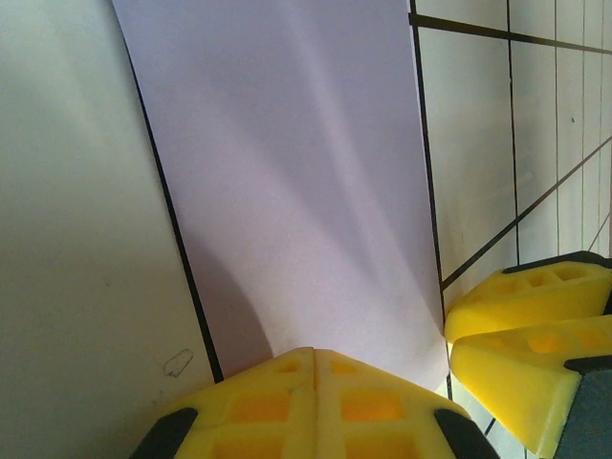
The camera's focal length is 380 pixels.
<question>In terms of depth, which comes first from the camera: the spot at pixel 402,404 or the point at 296,173?</question>
<answer>The spot at pixel 402,404</answer>
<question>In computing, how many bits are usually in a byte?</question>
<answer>Eight</answer>
<question>Please report the distance between the lens and the spot at pixel 142,382.</question>
<answer>0.069 m</answer>
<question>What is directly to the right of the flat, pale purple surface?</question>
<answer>A white surface with dark grid lines</answer>
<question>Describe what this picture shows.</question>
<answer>Yellow and black gripper fingers are seen close to a flat, pale purple rectangular surface, with a plain pale area on the left and a white surface with dark lines on the right.</answer>
<question>What depth does the camera see the spot at pixel 435,372 at?</question>
<answer>0.155 m</answer>
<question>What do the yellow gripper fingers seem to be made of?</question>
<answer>Plastic or rubber</answer>
